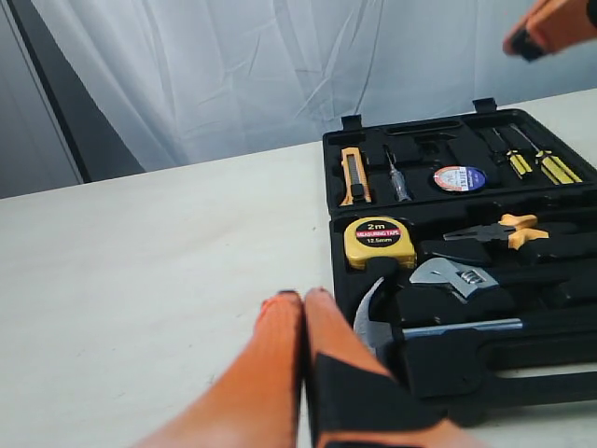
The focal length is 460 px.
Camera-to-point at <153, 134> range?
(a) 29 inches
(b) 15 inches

a

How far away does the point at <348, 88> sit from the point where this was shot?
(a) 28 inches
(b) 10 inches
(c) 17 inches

a

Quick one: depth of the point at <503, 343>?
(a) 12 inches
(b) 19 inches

a

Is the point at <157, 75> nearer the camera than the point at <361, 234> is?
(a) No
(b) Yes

a

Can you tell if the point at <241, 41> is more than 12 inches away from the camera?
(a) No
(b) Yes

b

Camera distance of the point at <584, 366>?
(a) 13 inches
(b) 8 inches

a

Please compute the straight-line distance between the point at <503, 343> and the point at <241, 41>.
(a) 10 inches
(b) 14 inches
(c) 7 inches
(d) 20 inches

d

